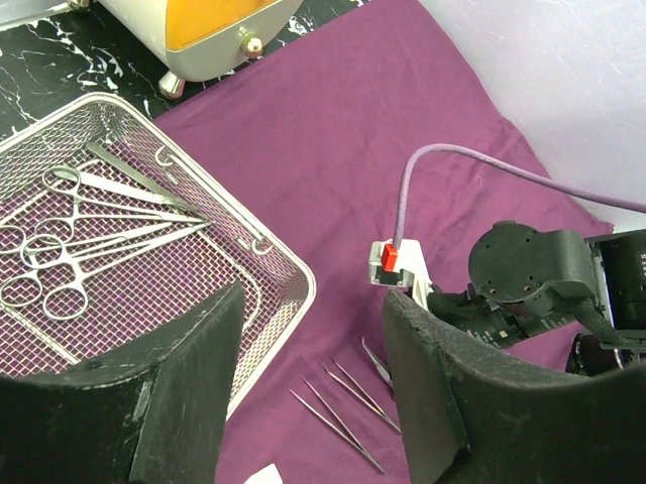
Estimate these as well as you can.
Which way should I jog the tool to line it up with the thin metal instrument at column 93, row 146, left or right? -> left
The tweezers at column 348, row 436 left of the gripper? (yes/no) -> no
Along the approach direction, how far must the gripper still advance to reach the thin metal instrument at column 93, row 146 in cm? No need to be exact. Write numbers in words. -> twenty-two centimetres
